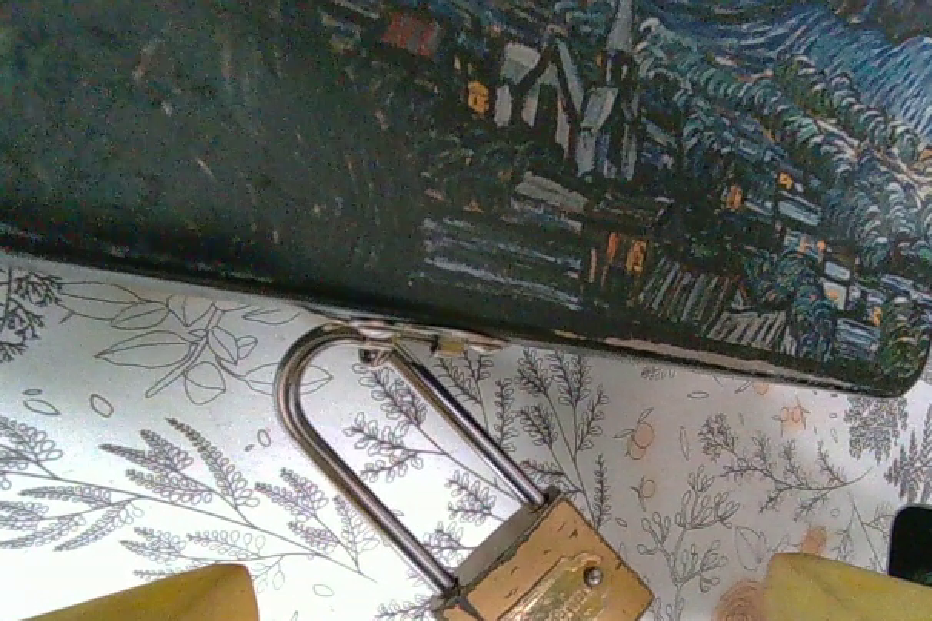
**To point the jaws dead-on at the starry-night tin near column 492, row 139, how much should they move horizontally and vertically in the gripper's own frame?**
left 0.2 centimetres, then up 6.6 centimetres

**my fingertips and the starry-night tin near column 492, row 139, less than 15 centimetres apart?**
yes

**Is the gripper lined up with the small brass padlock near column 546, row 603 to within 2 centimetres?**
yes

